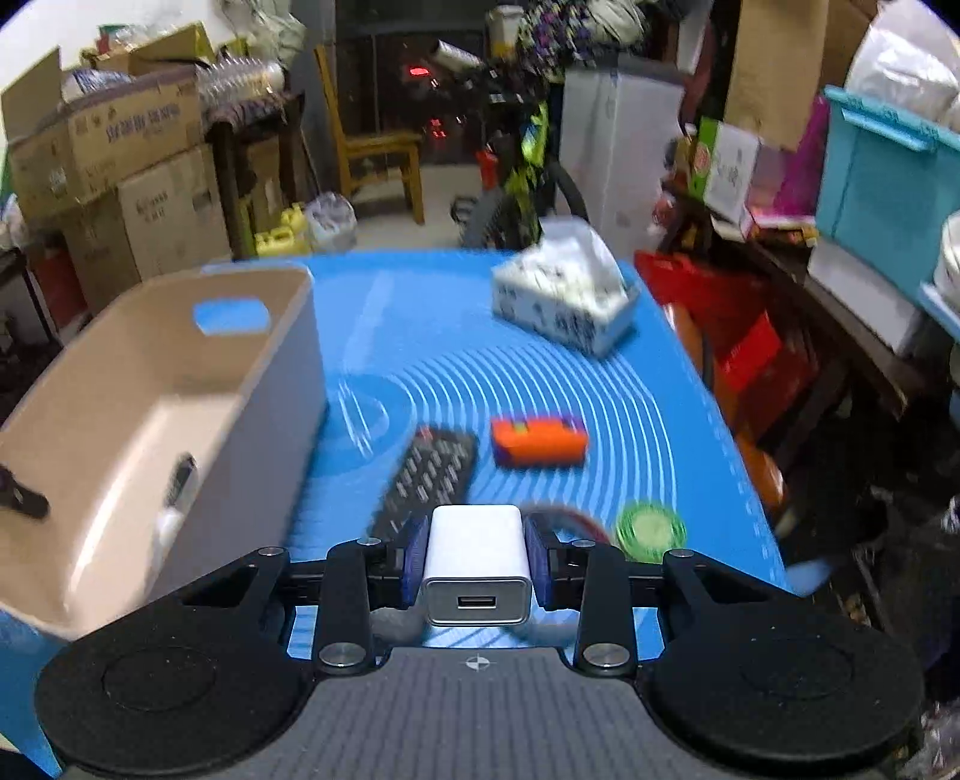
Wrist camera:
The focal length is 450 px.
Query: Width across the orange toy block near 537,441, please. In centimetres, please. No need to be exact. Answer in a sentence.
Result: The breadth of the orange toy block near 537,441 is about 4 centimetres.
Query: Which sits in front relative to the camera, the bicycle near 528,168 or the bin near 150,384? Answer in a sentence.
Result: Between the bin near 150,384 and the bicycle near 528,168, the nearer to the camera turns out to be the bin.
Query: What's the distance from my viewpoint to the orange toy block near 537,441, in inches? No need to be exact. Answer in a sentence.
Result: In camera coordinates, the orange toy block near 537,441 has a depth of 13 inches.
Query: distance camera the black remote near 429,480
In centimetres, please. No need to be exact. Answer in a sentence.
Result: The black remote near 429,480 lies at roughly 29 centimetres from the camera.
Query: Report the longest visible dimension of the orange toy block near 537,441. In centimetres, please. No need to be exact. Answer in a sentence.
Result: The length of the orange toy block near 537,441 is about 7 centimetres.
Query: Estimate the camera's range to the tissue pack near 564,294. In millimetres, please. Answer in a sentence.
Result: Along the camera's viewing axis, the tissue pack near 564,294 is 413 millimetres out.
